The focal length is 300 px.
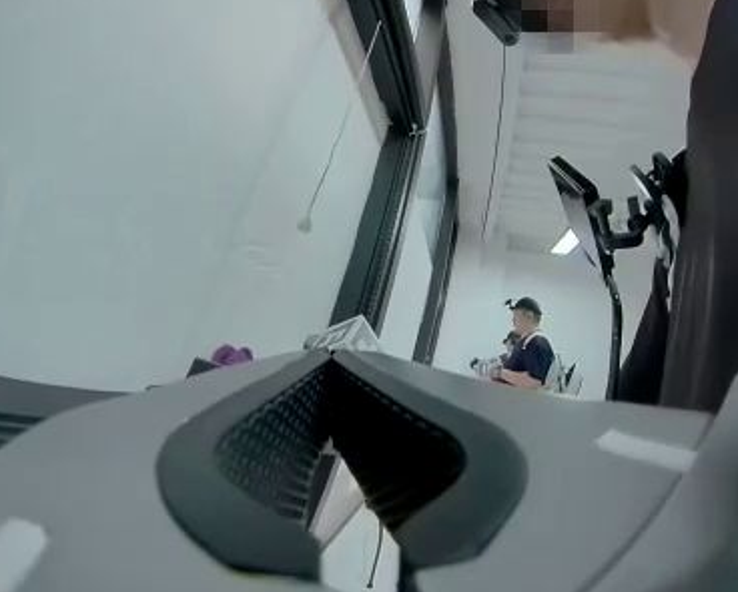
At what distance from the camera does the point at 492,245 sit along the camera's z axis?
13.506 ft

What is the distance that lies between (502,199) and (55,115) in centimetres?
414.4

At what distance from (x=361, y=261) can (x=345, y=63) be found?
46.7cm

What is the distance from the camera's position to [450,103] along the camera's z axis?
2003 millimetres

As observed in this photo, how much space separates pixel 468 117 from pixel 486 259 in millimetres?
2291

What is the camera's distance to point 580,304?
13.220 feet

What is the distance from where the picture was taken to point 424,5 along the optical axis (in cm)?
99.6

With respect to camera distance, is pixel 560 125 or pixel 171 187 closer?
pixel 171 187

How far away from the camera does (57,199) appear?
152 millimetres

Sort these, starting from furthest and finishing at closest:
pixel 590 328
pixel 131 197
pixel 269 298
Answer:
pixel 590 328 > pixel 269 298 > pixel 131 197

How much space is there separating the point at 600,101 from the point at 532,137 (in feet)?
2.33

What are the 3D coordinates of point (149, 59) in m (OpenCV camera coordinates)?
(-0.199, -0.203, 0.173)

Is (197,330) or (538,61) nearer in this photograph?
(197,330)

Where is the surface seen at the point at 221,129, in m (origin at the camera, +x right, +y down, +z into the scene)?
(-0.170, -0.186, 0.285)

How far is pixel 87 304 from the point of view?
200 millimetres

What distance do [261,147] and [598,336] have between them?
5.01m

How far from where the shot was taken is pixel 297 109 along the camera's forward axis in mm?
404

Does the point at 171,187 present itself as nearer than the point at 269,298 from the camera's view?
Yes

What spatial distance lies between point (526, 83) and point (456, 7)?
955mm

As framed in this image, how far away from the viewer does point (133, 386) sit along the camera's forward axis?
0.26 m

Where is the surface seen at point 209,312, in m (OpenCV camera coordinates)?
(-0.193, 0.027, 0.349)

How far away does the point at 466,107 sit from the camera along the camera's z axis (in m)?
2.04

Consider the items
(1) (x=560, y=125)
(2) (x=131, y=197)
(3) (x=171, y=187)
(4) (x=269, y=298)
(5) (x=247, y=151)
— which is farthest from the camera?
(1) (x=560, y=125)
